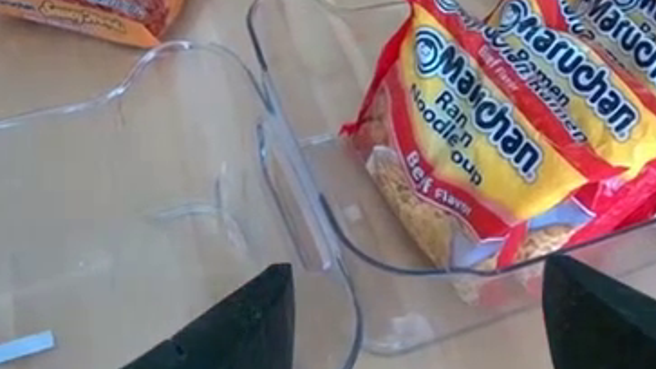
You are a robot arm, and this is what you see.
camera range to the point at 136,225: 13 inches.
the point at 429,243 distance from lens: 12 inches.
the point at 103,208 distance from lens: 13 inches.
